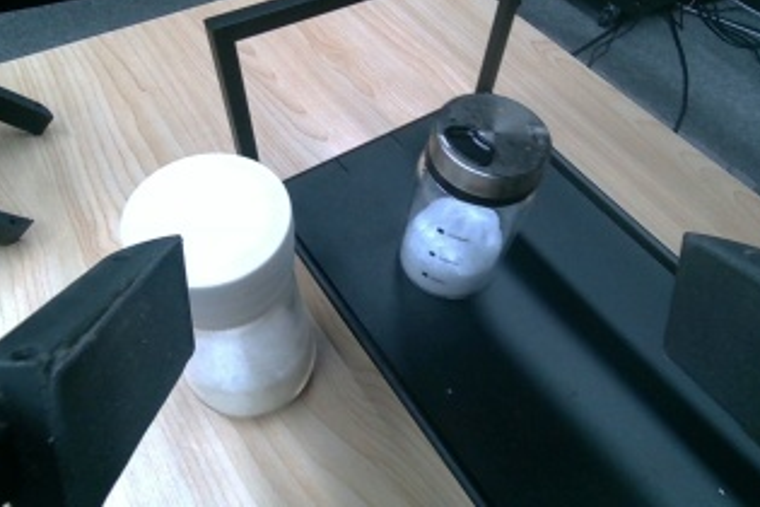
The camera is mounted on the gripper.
(1) To narrow the gap between the metal lid @ (488, 146) and the white lid @ (215, 199) by nudging only the white lid @ (215, 199), which side of the white lid @ (215, 199) do you touch, left or right, in the camera's view?
Solution: left
(2) If the white lid @ (215, 199) were packed so it is in the same image column as the metal lid @ (488, 146), would that mean pushing it left?
Solution: no
